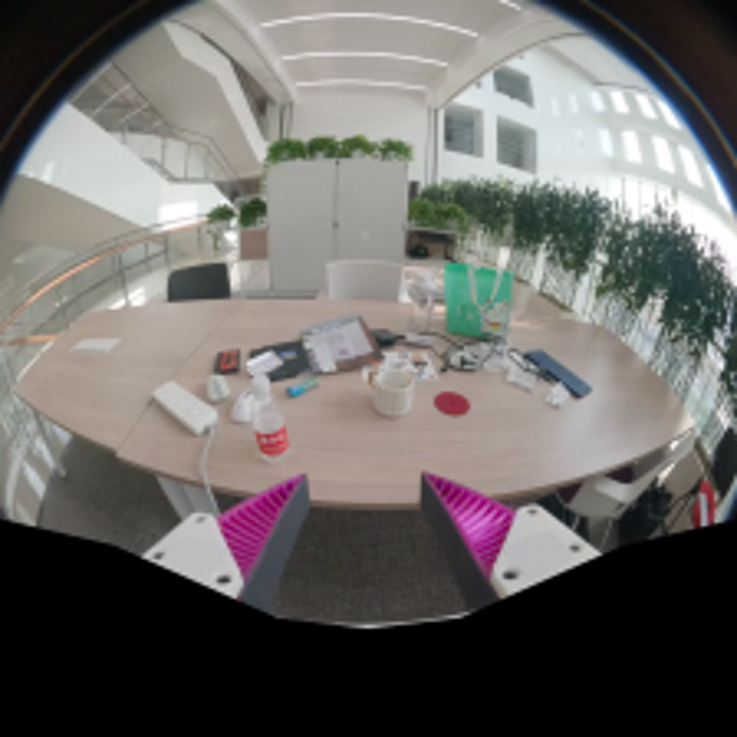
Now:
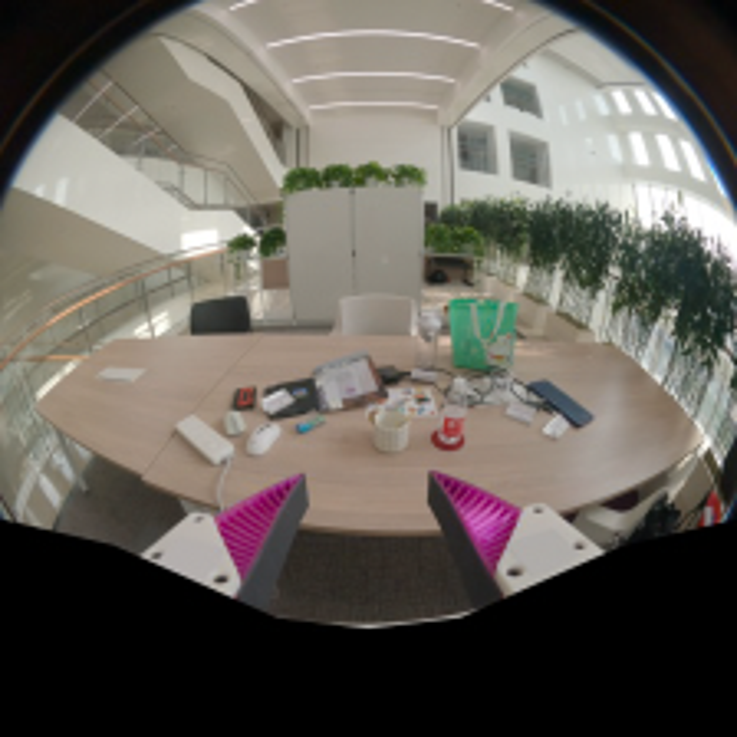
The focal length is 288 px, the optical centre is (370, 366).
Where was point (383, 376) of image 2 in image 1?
[377, 338]
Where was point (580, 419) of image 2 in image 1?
[580, 390]
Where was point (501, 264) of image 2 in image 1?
[482, 244]
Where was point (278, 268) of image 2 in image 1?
[257, 238]
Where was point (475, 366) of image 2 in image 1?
[470, 333]
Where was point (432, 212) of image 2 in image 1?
[414, 190]
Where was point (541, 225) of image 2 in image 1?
[526, 207]
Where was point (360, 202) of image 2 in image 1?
[344, 174]
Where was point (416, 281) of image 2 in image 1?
[398, 254]
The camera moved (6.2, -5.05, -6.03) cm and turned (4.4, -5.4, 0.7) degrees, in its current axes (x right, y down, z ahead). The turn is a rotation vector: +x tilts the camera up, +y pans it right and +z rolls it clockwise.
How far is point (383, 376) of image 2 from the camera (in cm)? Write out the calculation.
Match in image 1: (377, 338)
Lens distortion: small
With the camera's turn undone = (377, 338) rotated by (-4.4, 5.4, -0.7) degrees = (404, 360)
Parallax in x = 404 - 383 = 21 px
Pixels from centre = 404 - 370 = 34 px
Depth = (focal length * move right - pixels from centre * move ahead) / parallax = (288 * 6.2 - 34 * (-6.03)) / 21 = (1785.6 - (-205.02)) / 21 = 1990.62 / 21 = 94.8 cm
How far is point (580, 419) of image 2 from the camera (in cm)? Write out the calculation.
Match in image 1: (580, 390)
Lens distortion: too large to triangulate
Estimated depth ~ 72.4 cm
